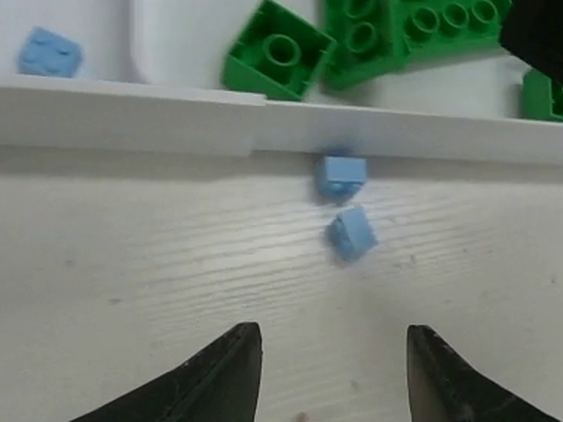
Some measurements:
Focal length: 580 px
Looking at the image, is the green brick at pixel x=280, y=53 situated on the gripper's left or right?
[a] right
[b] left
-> [b]
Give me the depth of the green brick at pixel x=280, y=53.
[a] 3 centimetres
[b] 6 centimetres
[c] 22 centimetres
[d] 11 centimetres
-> [c]
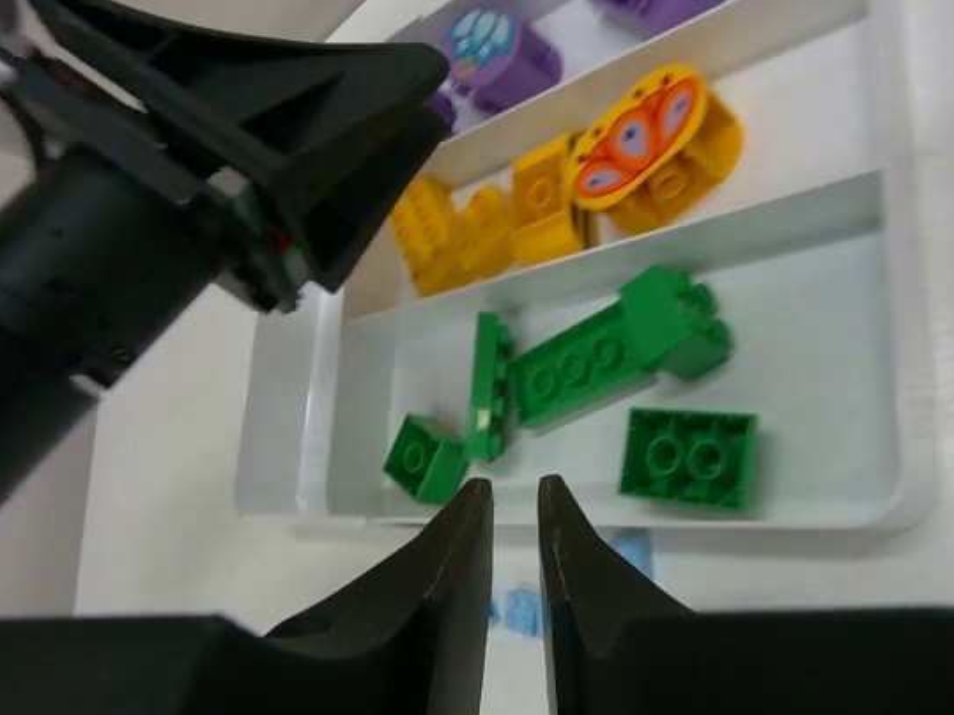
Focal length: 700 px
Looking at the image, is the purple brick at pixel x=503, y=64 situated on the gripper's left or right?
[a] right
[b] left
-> [b]
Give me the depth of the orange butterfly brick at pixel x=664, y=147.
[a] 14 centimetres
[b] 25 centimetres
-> [b]
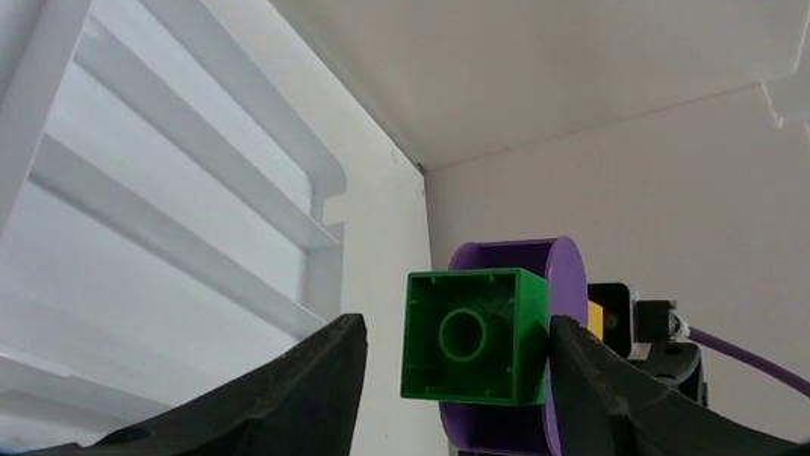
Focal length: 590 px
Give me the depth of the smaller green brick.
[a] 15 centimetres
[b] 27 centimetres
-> [a]
